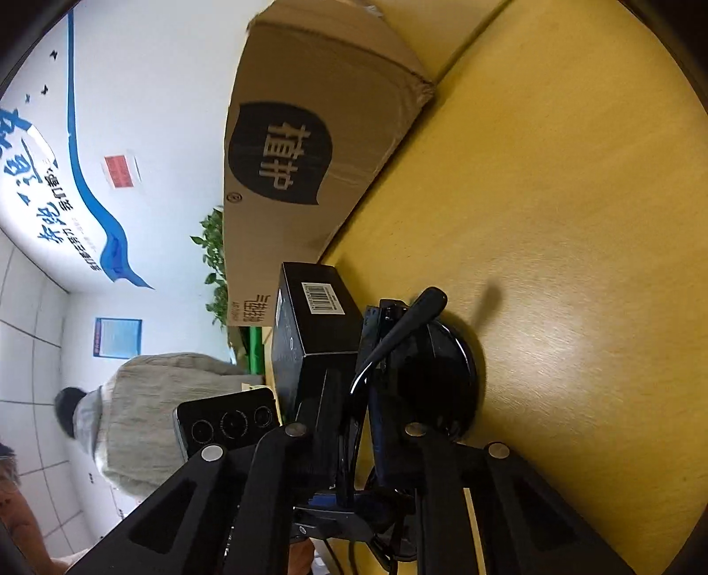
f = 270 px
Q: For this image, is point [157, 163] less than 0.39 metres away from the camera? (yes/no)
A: no
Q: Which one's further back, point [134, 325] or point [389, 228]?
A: point [134, 325]
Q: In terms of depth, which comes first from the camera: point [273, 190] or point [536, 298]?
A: point [536, 298]
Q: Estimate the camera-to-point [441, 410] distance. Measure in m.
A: 0.093 metres
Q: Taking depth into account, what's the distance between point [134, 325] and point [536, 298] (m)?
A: 2.784 metres
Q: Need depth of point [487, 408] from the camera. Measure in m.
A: 0.076 metres
